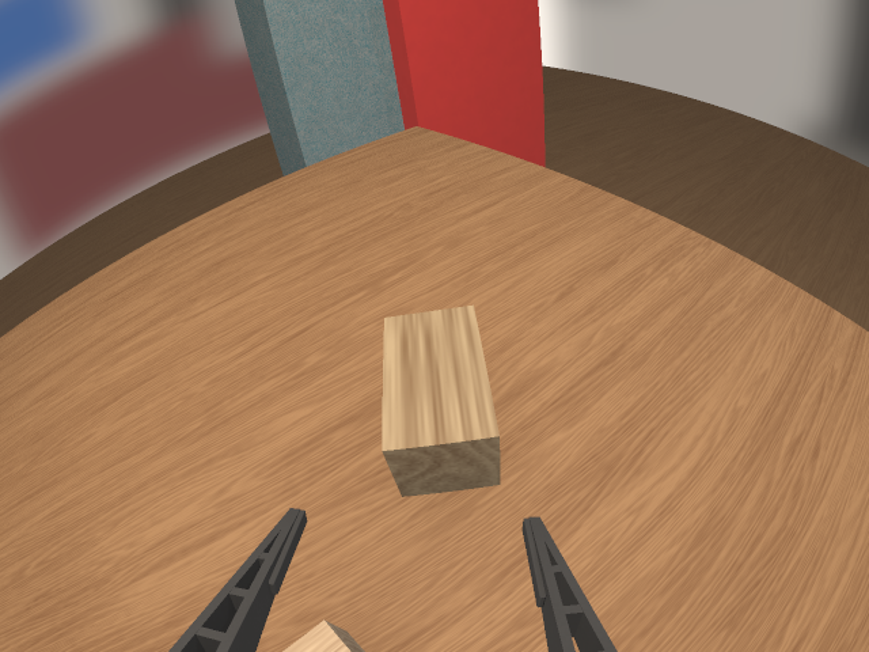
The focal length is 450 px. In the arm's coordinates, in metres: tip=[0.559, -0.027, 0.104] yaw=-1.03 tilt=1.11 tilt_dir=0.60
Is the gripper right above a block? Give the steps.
Block: at (437, 404)
Spot straight below the gripper: (448, 597)
Offset right in the picture ≈ -0.001 m
Offset up in the picture ≈ 0.094 m
Picture right, in the arm's axes = (cos(yaw), sin(yaw)) = (cos(-1.03), sin(-1.03)) = (0.515, -0.857)
Picture up, in the arm's axes = (-sin(yaw), cos(yaw)) = (0.857, 0.515)
Move = offset right * picture right + offset up * picture up = -0.001 * (0.515, -0.857) + 0.094 * (0.857, 0.515) = (0.080, 0.049) m
New position = tip + move = (0.559, -0.027) + (0.080, 0.049) = (0.639, 0.022) m
Length of the move = sqrt(0.080^2 + 0.049^2) = 0.094 m
Lined up (within 0.02 m)? 0.094 >= 0.02, so no
